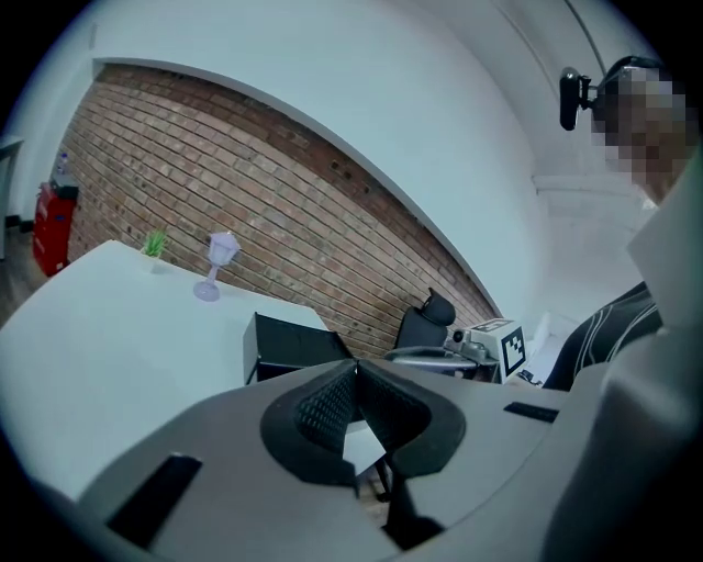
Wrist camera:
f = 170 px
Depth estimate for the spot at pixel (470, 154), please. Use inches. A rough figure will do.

roughly 29 in

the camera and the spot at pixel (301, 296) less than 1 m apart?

yep

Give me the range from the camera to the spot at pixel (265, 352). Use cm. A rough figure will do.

roughly 26 cm

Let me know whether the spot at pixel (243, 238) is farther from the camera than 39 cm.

yep

